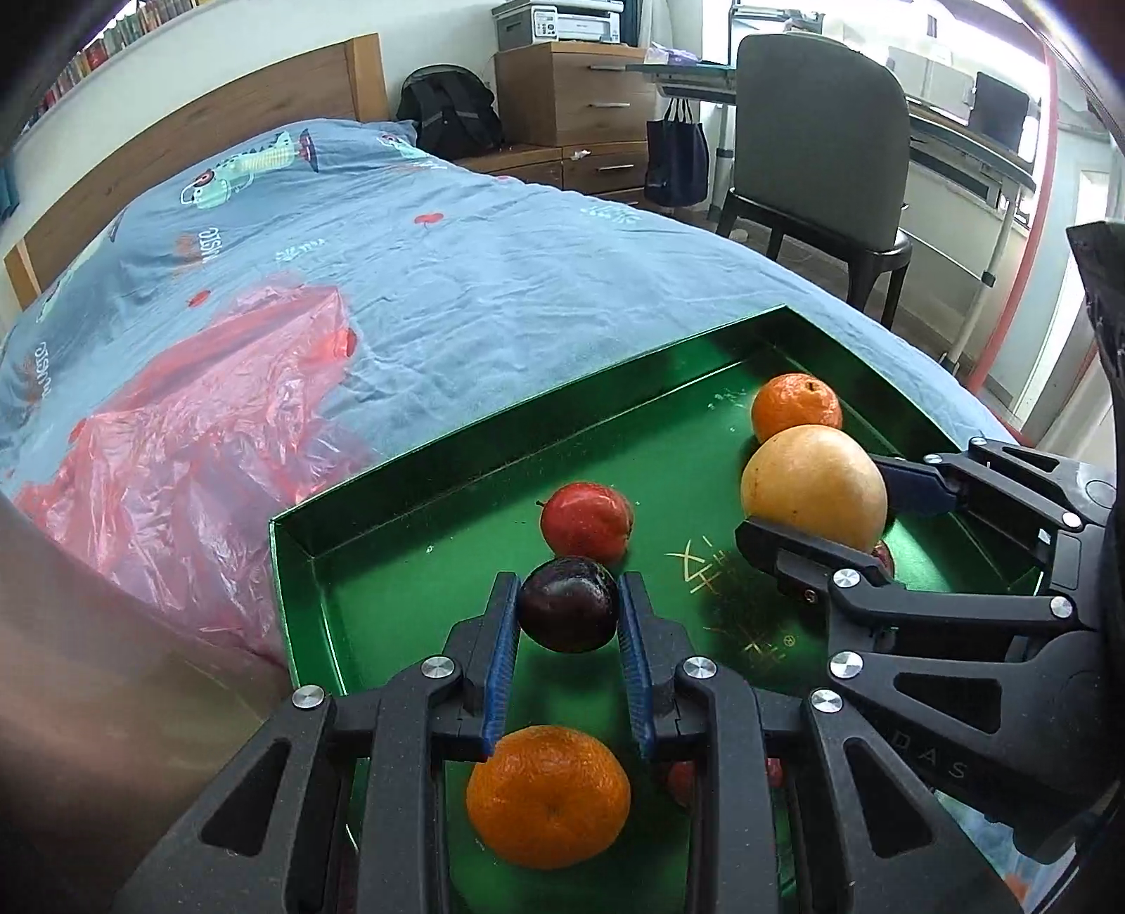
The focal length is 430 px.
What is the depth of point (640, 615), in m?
0.10
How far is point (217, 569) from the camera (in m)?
0.15
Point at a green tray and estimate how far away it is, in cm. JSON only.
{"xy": [491, 463], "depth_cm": 19.5}
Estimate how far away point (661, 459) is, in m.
0.20
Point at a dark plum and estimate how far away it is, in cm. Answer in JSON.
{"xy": [569, 604], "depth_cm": 10.2}
